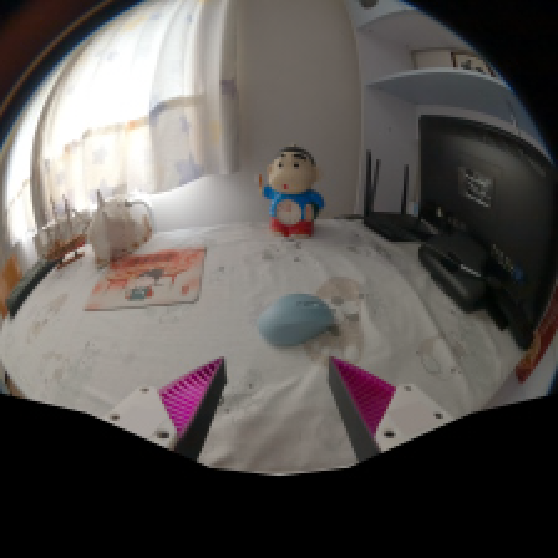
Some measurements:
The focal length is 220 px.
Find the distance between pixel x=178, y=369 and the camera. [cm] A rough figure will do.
Approximately 23 cm.
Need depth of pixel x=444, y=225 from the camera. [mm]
Approximately 417 mm.
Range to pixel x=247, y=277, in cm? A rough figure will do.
Approximately 39 cm.
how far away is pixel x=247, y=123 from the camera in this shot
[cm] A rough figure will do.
Approximately 62 cm.
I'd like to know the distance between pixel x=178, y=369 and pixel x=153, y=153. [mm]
Approximately 665 mm.
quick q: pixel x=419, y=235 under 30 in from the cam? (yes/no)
Yes.
